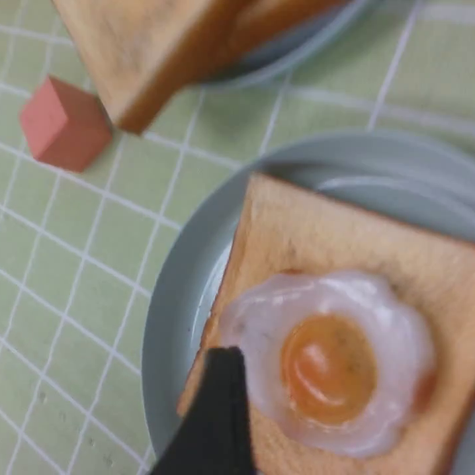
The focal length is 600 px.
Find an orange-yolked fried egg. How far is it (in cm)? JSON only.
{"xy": [332, 341], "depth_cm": 22.7}
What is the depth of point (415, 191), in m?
0.233
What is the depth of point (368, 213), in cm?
22.6
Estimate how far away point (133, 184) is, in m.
0.341
